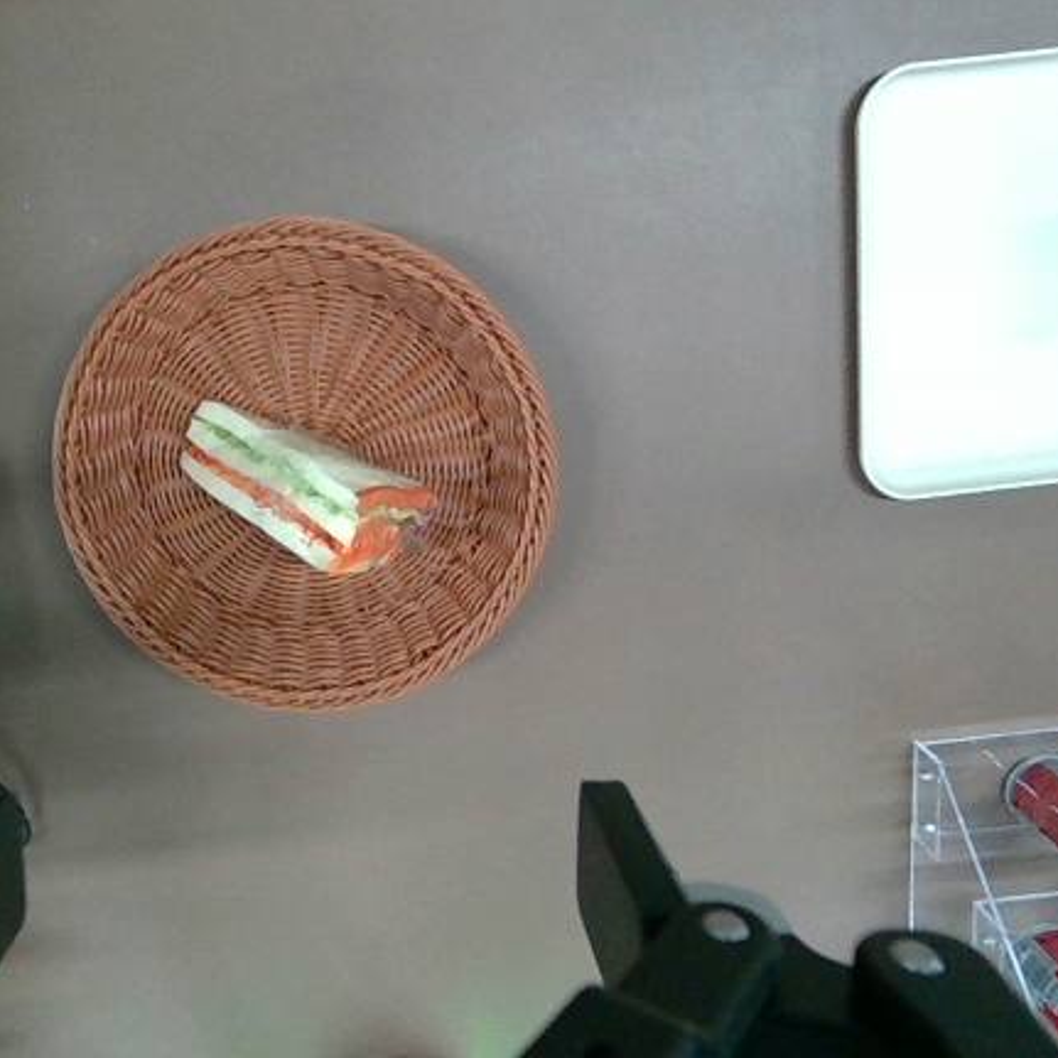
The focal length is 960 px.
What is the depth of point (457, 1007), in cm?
70.6
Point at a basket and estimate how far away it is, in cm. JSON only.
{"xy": [305, 637], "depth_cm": 61.8}
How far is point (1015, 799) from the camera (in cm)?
66.4
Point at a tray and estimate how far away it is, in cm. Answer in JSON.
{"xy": [995, 371], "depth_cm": 60.6}
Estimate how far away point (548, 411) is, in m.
0.554
